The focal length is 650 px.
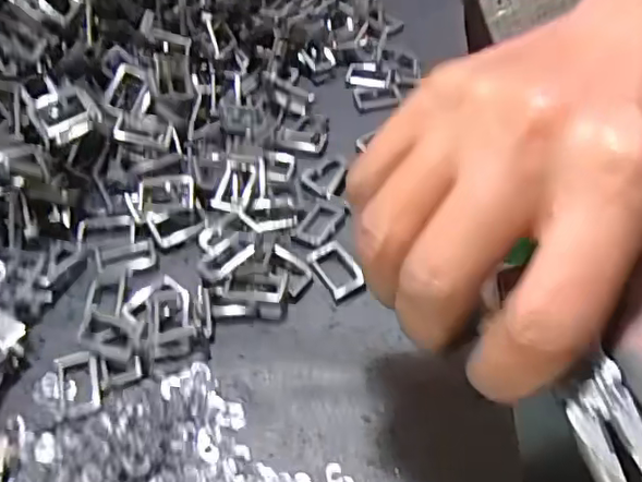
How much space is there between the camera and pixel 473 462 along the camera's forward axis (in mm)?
221

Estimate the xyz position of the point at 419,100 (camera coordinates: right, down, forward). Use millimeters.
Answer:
(29, -40, 191)

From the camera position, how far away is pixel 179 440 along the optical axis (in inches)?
8.96

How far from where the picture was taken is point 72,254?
0.286 metres

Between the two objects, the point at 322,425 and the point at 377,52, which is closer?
the point at 322,425

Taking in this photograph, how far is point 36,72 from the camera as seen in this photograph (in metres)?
0.307

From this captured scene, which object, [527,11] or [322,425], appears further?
[527,11]

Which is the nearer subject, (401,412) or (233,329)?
(401,412)

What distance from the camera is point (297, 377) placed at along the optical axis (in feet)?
0.810

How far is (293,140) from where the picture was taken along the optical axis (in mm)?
336

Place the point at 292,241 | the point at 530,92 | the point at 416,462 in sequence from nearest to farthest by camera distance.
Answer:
the point at 530,92
the point at 416,462
the point at 292,241

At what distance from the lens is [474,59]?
19.0cm

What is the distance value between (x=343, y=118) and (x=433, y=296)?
8.32 inches

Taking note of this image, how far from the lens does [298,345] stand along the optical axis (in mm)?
257

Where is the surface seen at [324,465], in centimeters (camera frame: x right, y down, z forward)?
(0.1, 7.7, 22.2)

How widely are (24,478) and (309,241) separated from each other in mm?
143

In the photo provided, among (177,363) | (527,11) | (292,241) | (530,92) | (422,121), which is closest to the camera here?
(530,92)

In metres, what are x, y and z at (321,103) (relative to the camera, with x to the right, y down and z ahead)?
(0.000, -0.076, 0.368)

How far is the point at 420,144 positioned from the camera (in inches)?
7.13

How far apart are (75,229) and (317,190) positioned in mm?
112

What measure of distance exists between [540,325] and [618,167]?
0.131 ft
